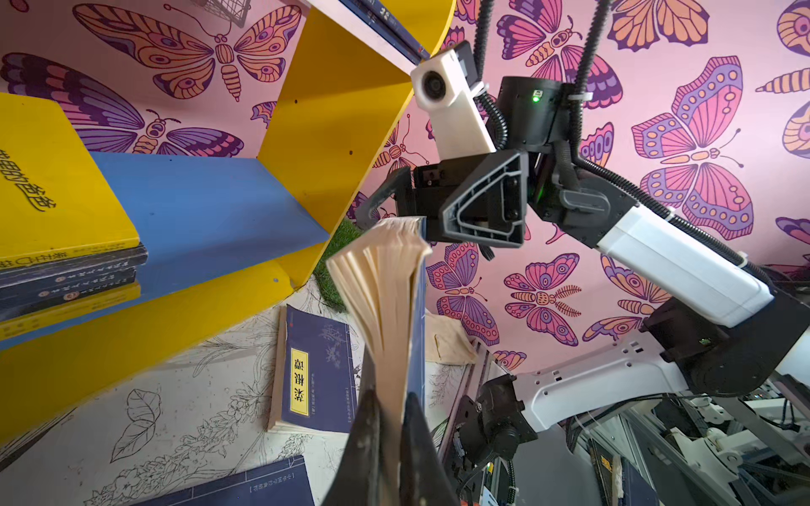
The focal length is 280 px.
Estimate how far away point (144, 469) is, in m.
0.275
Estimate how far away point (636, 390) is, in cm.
36.6
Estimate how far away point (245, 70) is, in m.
0.599
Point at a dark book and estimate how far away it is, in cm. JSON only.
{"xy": [313, 403], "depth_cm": 39.8}
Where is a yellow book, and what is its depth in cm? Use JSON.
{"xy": [66, 218], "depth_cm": 18.9}
